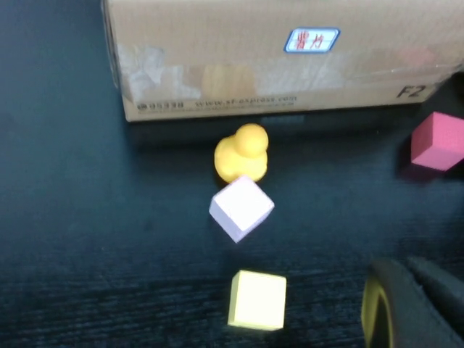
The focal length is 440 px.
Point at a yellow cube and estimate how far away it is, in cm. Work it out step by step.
Pixel: (257, 299)
Edges: (255, 329), (260, 272)
Apparent size = sqrt((260 - 255)^2 + (329 - 272)^2) = 57 px
Real size ≈ 4.1 cm
Depth = focal length * real size / apparent size = 440 * 4.1 / 57 = 31.6 cm
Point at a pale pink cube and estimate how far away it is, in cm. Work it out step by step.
Pixel: (241, 207)
Edges: (220, 224), (260, 188)
Apparent size = sqrt((260 - 220)^2 + (224 - 188)^2) = 54 px
Real size ≈ 4.7 cm
Depth = focal length * real size / apparent size = 440 * 4.7 / 54 = 38.3 cm
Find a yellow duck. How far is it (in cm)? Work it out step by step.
Pixel: (243, 152)
Edges: (214, 153), (266, 153)
Apparent size = 266 - 214 = 52 px
Real size ≈ 4.6 cm
Depth = focal length * real size / apparent size = 440 * 4.6 / 52 = 38.9 cm
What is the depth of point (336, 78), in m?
0.39
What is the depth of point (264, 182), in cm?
40.4
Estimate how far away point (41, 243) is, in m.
0.35
